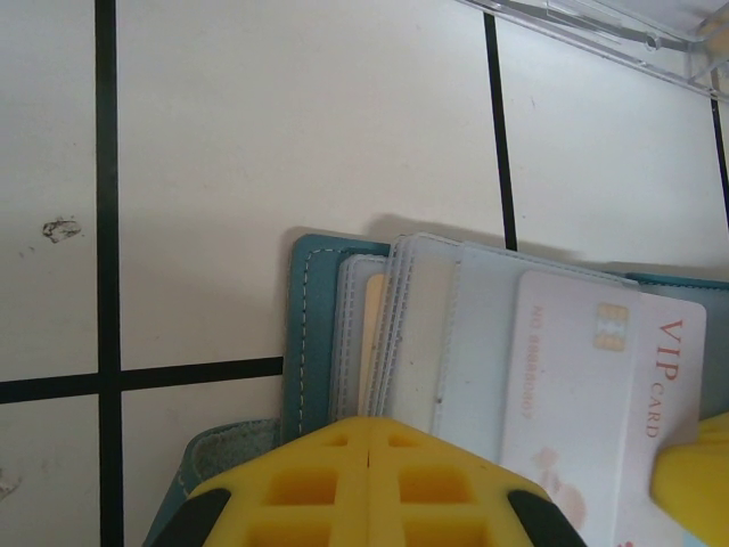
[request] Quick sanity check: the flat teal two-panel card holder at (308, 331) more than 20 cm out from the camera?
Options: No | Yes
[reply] No
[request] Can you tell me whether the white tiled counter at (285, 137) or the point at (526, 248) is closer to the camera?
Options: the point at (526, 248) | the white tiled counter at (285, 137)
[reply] the white tiled counter at (285, 137)
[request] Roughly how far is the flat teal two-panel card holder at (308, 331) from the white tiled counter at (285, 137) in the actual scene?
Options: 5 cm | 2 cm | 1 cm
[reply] 5 cm
